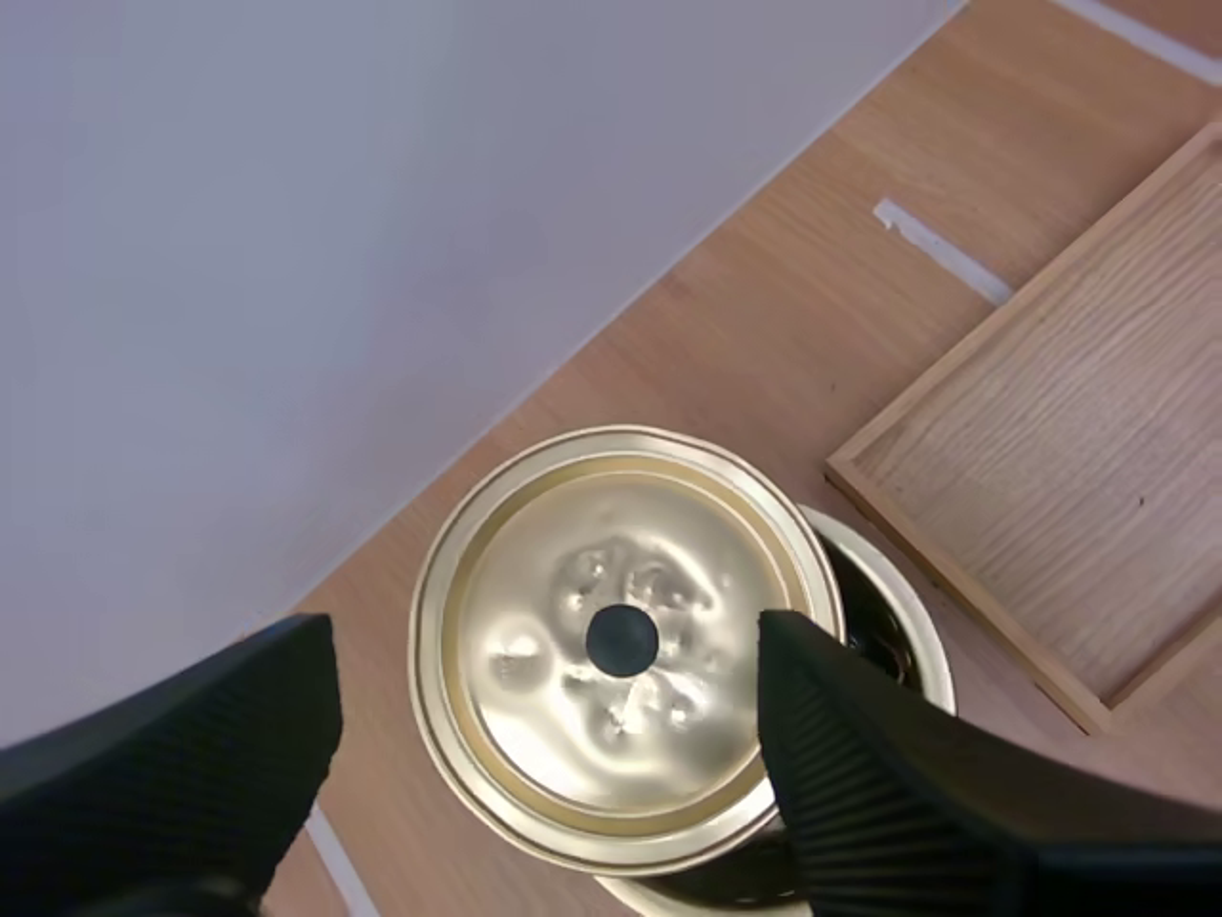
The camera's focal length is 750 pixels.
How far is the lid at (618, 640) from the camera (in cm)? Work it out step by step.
True span ≈ 16.7 cm
Opposite edges: (536, 852), (695, 442)
Span in the image = √((695 - 536)² + (852 - 442)²) = 440 px
Depth = focal length × true span / span in the image = 750 × 16.7 / 440 = 28.5 cm
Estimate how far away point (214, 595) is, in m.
0.374
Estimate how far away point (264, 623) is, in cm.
42.3
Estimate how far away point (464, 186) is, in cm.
29.0
